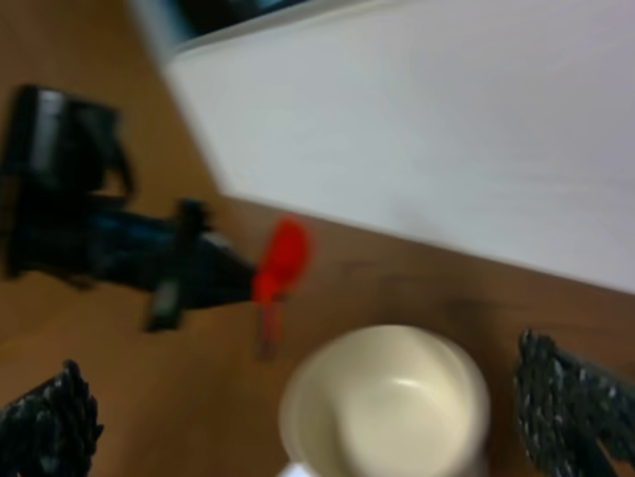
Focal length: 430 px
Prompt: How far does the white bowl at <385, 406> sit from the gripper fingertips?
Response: 37.8 centimetres

